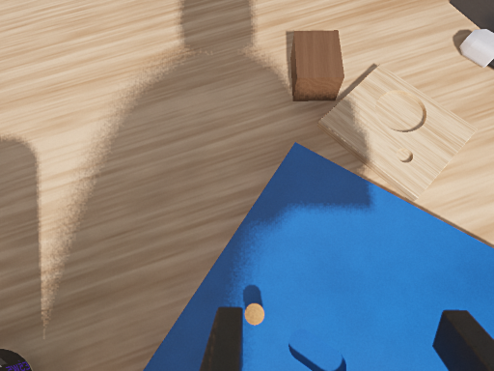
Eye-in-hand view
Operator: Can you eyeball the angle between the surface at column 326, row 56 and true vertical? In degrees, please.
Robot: Around 90 degrees
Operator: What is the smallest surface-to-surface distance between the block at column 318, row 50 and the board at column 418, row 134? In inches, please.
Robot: Around 0.2 inches
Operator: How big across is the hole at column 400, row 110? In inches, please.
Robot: Around 1.4 inches
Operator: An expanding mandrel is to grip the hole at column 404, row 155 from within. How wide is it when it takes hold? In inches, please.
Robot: Around 0.4 inches
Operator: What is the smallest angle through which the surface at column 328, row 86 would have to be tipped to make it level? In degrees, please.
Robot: Around 90 degrees
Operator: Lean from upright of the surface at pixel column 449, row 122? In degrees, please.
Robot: Around 90 degrees
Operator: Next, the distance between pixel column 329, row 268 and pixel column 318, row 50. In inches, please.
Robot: Around 5.7 inches
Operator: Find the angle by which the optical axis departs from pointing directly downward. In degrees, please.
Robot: Around 21 degrees
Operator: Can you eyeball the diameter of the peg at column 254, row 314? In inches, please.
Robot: Around 0.4 inches
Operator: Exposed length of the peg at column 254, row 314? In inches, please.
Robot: Around 0.4 inches
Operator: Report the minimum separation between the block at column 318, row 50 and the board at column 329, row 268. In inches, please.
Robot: Around 1.5 inches
